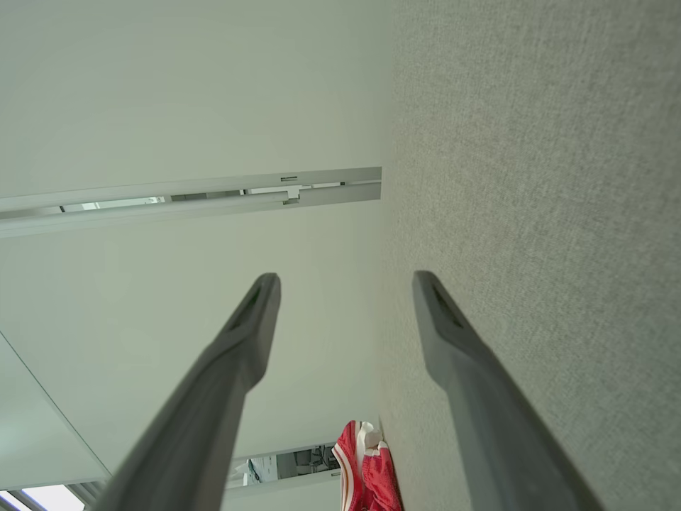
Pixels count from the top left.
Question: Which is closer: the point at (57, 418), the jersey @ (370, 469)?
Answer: the jersey @ (370, 469)

